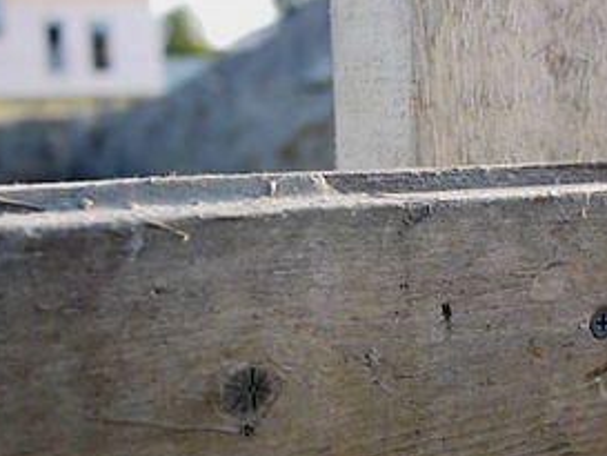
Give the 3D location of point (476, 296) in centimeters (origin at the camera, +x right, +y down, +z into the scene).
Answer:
(11, 5, 72)

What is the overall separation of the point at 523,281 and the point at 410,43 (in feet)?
0.80

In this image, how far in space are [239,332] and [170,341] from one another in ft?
0.13

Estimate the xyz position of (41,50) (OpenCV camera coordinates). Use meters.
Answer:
(-1.20, -0.82, 5.42)

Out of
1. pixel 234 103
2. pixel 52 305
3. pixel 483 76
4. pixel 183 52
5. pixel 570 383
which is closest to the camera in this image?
pixel 52 305

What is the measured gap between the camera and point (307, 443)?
679 millimetres

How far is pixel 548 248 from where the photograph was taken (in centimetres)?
74

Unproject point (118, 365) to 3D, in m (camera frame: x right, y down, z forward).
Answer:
(-0.10, 0.08, 0.62)

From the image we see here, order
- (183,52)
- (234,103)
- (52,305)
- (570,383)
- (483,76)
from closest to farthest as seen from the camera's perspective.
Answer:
1. (52,305)
2. (570,383)
3. (483,76)
4. (234,103)
5. (183,52)

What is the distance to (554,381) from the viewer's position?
76 centimetres

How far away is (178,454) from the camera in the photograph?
647mm

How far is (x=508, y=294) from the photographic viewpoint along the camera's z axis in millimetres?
733

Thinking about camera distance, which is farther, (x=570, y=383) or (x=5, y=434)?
(x=570, y=383)

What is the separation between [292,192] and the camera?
71 centimetres

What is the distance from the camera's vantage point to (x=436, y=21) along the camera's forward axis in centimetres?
89

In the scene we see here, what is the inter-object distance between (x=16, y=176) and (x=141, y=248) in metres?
14.6

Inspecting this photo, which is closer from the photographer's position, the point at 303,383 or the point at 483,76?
the point at 303,383

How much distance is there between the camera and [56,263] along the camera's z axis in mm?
604

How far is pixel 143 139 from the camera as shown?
574 inches

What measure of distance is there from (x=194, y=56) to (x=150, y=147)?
1215cm

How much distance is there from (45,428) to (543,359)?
1.09 ft

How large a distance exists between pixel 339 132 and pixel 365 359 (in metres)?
0.39
